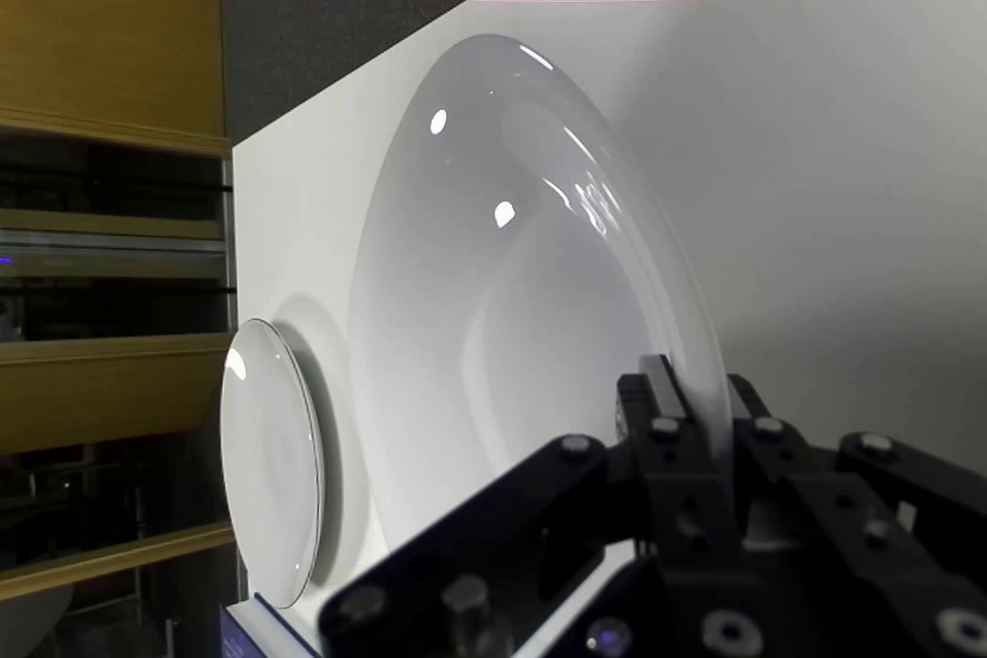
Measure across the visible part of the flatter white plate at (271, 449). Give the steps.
Physical span: about 23.1 cm
Edges: (256, 319), (288, 606)
Span in the image = sqrt((288 - 256)^2 + (606 - 319)^2) = 289 px
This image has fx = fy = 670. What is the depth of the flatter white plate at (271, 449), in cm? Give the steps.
Distance = focal length * physical span / span in the image = 670 * 23.1 / 289 = 53.6 cm
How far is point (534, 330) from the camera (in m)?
0.248
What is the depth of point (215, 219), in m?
2.698
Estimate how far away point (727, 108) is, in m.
0.243
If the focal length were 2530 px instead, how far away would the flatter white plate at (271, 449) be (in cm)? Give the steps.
Distance = focal length * physical span / span in the image = 2530 * 23.1 / 289 = 202.2 cm
